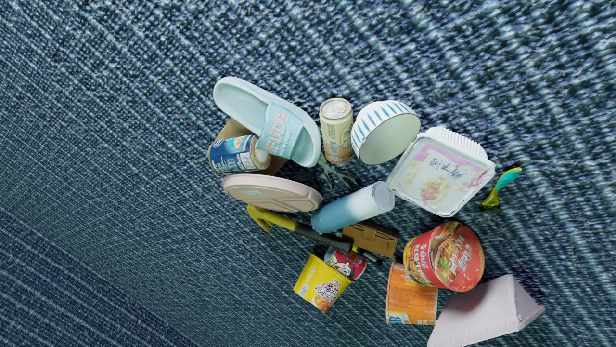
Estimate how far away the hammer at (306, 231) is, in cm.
111.2
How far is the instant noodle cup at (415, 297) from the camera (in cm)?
105.0
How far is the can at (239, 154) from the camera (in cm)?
91.2
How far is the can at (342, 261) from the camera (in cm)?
112.9
